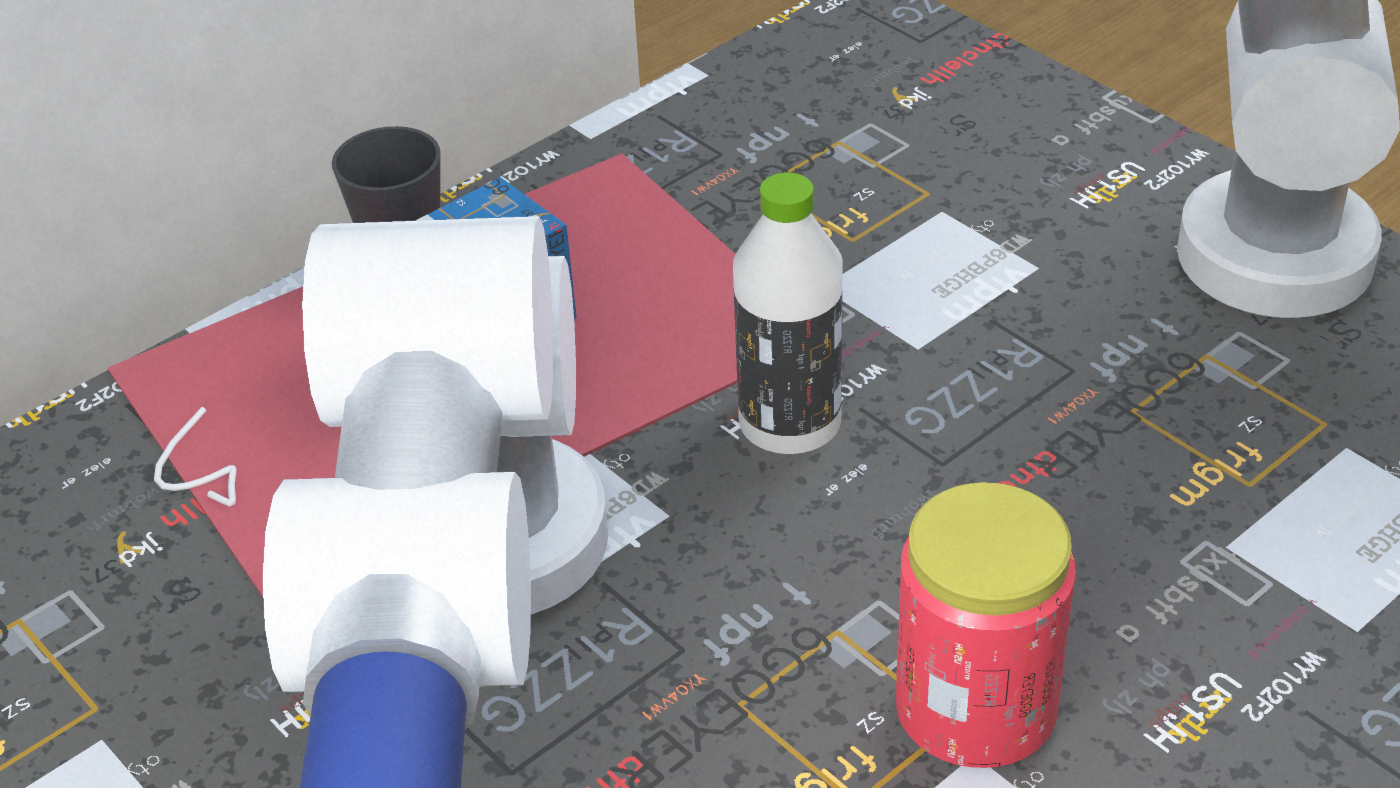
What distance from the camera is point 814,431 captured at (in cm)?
121.3

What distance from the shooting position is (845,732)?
106.3 cm

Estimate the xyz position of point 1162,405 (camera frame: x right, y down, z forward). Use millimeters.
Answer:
(287, 7, 1240)

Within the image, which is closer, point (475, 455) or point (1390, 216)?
point (475, 455)

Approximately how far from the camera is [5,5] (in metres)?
1.495

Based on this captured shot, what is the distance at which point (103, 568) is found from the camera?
3.853 ft

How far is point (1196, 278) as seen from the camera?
1.315 meters

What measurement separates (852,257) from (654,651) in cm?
36.8

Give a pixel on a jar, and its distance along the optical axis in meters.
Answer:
[983,624], 0.963 meters

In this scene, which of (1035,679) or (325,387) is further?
(1035,679)

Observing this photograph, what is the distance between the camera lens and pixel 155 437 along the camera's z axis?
1.252 meters

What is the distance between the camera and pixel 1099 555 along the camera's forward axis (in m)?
1.150

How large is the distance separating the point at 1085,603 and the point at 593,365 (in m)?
0.356

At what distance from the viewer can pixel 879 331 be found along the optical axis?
1303mm

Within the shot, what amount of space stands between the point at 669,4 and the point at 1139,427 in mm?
1927

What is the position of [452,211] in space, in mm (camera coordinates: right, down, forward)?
(-159, -117, 1281)

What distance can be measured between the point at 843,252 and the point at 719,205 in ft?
0.335

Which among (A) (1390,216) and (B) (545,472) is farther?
(A) (1390,216)
